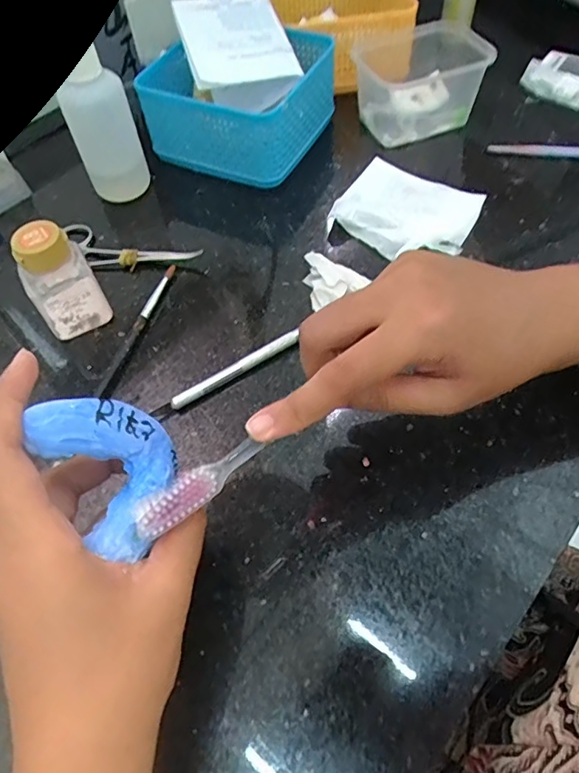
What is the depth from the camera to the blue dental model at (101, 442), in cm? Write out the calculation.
Edges: (106, 399), (106, 560)
Physical size across the view ~ 6.4 cm
Size in the image = 560 - 399 = 161 px
Focal length ~ 530 px
Depth = focal length * physical size / size in the image = 530 * 6.4 / 161 = 21.1 cm
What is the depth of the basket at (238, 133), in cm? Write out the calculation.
Edges: (140, 108), (334, 108)
Physical size across the view ~ 16.7 cm
Size in the image = 334 - 140 = 194 px
Depth = focal length * physical size / size in the image = 530 * 16.7 / 194 = 45.6 cm
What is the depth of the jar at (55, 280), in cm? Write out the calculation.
Edges: (26, 223), (85, 333)
Physical size across the view ~ 8.1 cm
Size in the image = sqrt((85 - 26)**2 + (333 - 223)**2) = 125 px
Depth = focal length * physical size / size in the image = 530 * 8.1 / 125 = 34.3 cm
